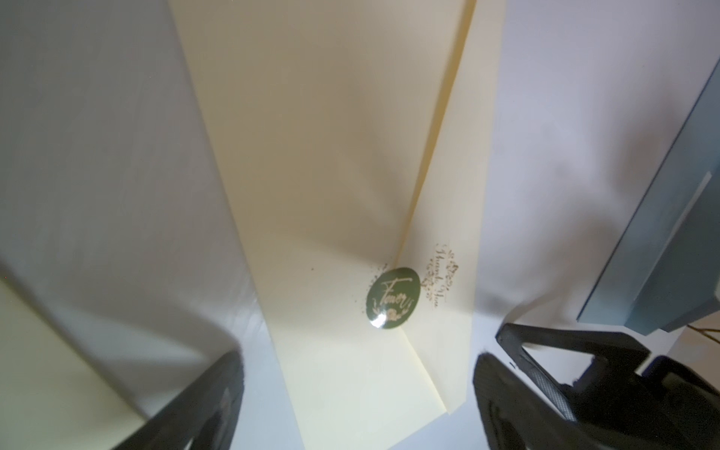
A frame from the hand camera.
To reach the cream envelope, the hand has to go left.
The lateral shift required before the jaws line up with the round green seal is 0.017 m to the right.
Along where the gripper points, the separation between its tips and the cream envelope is 0.024 m.
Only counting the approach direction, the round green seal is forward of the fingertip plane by 0.031 m.
